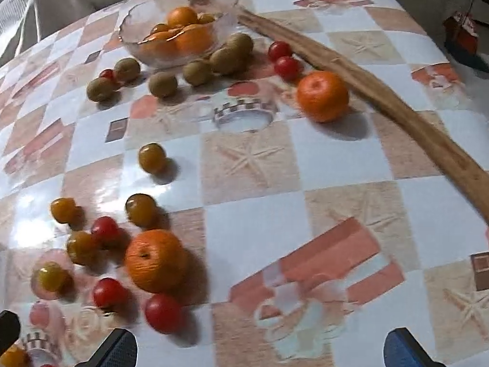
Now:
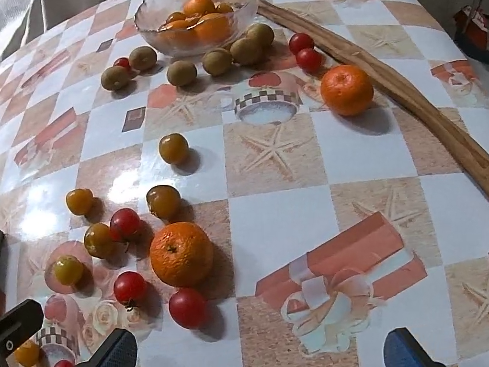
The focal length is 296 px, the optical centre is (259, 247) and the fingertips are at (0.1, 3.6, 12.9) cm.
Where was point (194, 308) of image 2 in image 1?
[168, 314]
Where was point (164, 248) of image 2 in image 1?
[138, 254]
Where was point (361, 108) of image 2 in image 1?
[337, 113]
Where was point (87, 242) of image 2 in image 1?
[69, 249]
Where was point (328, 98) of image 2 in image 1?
[303, 104]
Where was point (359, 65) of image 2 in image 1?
[337, 71]
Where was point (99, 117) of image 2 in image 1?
[84, 127]
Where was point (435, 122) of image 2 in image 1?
[413, 125]
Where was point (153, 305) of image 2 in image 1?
[130, 311]
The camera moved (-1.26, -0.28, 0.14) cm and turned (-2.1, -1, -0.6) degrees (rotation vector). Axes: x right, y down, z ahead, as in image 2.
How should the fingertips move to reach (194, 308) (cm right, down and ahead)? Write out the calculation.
Same point in image 1: (168, 314)
Lens distortion: too large to triangulate
Estimated depth ~ 15.4 cm
Right of the camera ~ -3.5 cm
Down from the camera ~ 3.3 cm
Offset = (right, down, depth) - fingertips = (-3.5, 3.3, 15.4) - (0.1, 3.6, 12.9) = (-3.6, -0.3, 2.5) cm
If I closed now, would that point be between the fingertips? no
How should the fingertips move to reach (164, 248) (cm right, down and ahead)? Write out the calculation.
Same point in image 1: (138, 254)
Lens distortion: too large to triangulate
Estimated depth ~ 15.3 cm
Right of the camera ~ -5.1 cm
Down from the camera ~ 0.0 cm
Offset = (right, down, depth) - fingertips = (-5.1, 0.0, 15.3) - (0.1, 3.6, 12.9) = (-5.2, -3.6, 2.4) cm
If I closed now, would that point be between the fingertips? no
